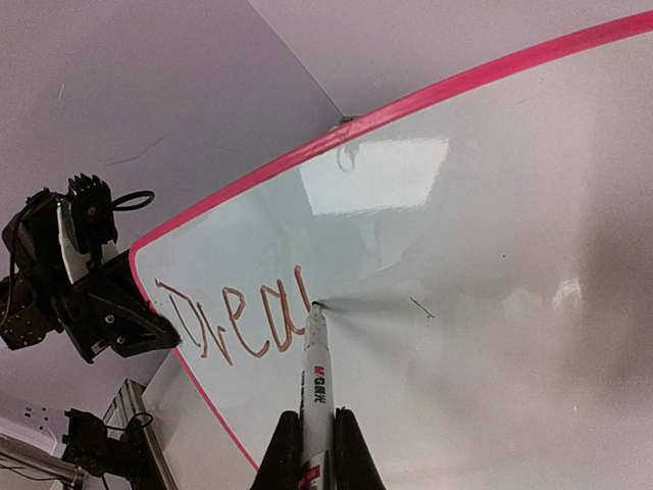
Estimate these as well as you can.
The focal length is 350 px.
What's the camera depth reading for the point at (207, 80)? Roughly is fine.
60 cm.

From this vantage point, how far off is the point at (286, 337)? Roughly is fine.
17 cm.

distance the point at (123, 476) and the point at (52, 404)
Roughly is fine.
26 cm.

The point at (348, 306) and the point at (460, 64): which is further from the camera?
The point at (460, 64).

Seen from the camera, which is farther off, the point at (246, 126) or the point at (123, 476)?
The point at (246, 126).

Measure the straight-line distance from the point at (348, 306) to the point at (246, 126). Roughly is fine.
62 cm.

In this picture, how far from the camera is the point at (52, 404)? Roughly is fine.
53 cm.

